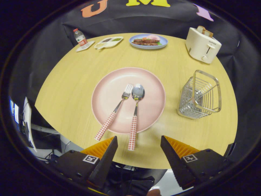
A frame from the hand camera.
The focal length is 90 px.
The pink plate at 108,89 lies at roughly 26.3 centimeters from the camera.
Between the spoon at 135,114 and the point at 210,111, the one that lies farther from the camera is the spoon at 135,114.
The image puts the round wooden bench at 73,81 at a depth of 32.4 centimeters.
A straight line from the spoon at 135,114 to the round wooden bench at 73,81 would be 31.9 centimeters long.
The small tray at 108,42 has a depth from the camera of 41.9 centimeters.
The point at 199,145 appears at a camera distance of 15.3 centimeters.
The estimated distance from the small tray at 108,42 to the point at 190,124 is 61.2 centimeters.
The actual distance between the fork at 115,110 and the pink plate at 108,89 is close to 8.2 centimeters.
